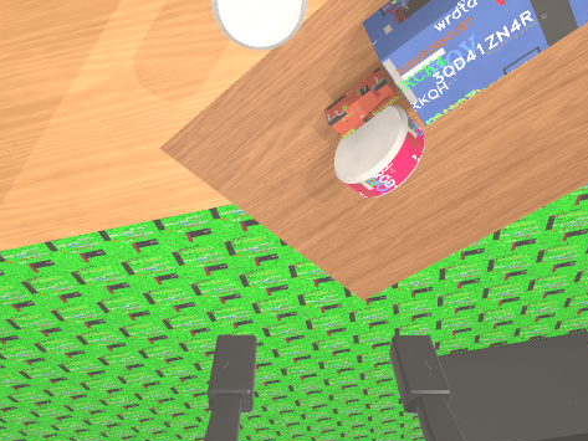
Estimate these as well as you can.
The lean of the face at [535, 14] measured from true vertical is 90 deg.
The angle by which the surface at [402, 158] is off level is 30 deg.
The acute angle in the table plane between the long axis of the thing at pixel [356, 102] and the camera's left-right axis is 41 deg.
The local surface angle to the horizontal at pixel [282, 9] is 0 deg.
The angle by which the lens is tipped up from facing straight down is 45 deg.
